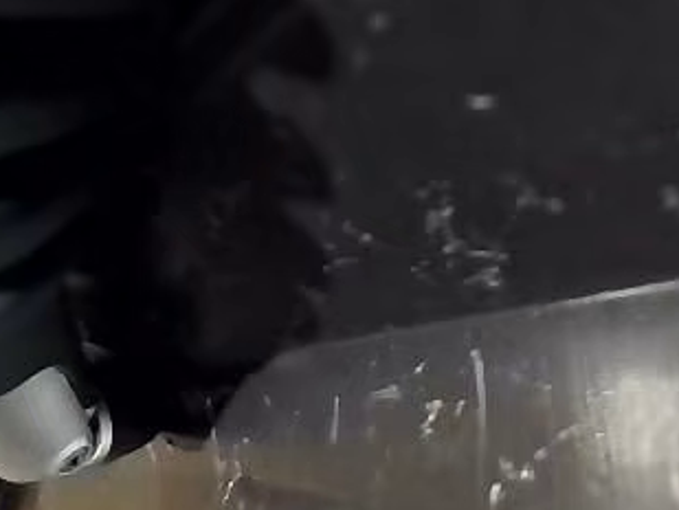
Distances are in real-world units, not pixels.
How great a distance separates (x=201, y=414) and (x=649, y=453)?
64 mm

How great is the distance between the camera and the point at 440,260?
0.077 meters

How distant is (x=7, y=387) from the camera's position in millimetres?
86

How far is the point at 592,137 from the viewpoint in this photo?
64mm

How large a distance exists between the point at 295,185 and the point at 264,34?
0.016 meters

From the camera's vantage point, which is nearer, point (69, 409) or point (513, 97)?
point (513, 97)

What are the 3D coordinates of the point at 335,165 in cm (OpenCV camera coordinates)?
(0.0, -0.9, 7.5)

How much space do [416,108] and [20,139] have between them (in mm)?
37

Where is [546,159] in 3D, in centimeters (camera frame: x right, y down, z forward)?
(1.9, -0.8, 6.6)

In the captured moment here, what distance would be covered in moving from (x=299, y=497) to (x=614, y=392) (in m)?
0.042

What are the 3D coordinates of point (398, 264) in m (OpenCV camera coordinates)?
(0.007, 0.001, 0.079)

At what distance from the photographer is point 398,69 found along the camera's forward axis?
0.066 m

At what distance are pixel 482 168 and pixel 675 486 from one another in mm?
34

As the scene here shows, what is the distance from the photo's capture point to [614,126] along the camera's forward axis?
6.2 centimetres

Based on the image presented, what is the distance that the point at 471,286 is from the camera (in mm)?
77

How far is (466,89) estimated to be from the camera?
6.5cm

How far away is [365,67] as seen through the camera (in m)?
0.067

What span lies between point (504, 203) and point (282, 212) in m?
0.025

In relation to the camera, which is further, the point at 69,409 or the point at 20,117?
the point at 69,409

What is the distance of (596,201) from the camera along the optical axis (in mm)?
66
